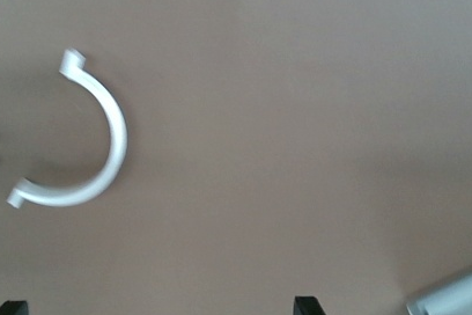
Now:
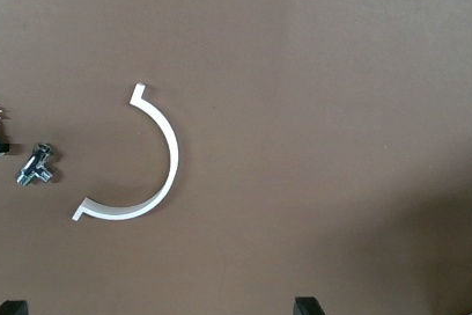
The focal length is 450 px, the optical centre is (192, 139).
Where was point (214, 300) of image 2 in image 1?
[172, 283]
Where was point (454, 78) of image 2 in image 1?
[429, 36]
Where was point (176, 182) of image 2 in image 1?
[124, 161]
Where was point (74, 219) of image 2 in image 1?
[15, 206]
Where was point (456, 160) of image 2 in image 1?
[429, 127]
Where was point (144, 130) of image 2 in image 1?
[82, 103]
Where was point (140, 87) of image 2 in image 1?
[75, 55]
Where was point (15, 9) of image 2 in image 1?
out of view
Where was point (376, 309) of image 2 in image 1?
[343, 286]
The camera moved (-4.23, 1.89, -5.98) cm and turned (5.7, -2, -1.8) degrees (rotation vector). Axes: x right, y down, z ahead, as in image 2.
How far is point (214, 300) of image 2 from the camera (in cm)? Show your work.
Same point in image 1: (172, 283)
Lens distortion: small
Corrected for the turn = (172, 283) rotated by (-5.7, 2, 1.8) degrees = (182, 333)
Parallax in y = 333 - 300 = 33 px
Pixels from centre = 333 - 139 = 194 px
Depth = (focal length · move down - pixels from centre · move ahead) / parallax = (450 · 1.89 - 194 · (-5.98)) / 33 = (850.5 - (-1160.12)) / 33 = 2010.62 / 33 = 60.9 cm
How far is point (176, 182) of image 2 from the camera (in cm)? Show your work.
Same point in image 1: (124, 161)
Lens distortion: small
Corrected for the turn = (124, 161) rotated by (-5.7, 2, 1.8) degrees = (138, 204)
Parallax in x = 138 - 176 = -38 px
Pixels from centre = 138 - 192 = -54 px
Depth = (focal length · move right - pixels from centre · move ahead) / parallax = (450 · (-4.23) - (-54) · (-5.98)) / (-38) = (-1903.5 - 322.92) / (-38) = -2226.42 / (-38) = 58.6 cm
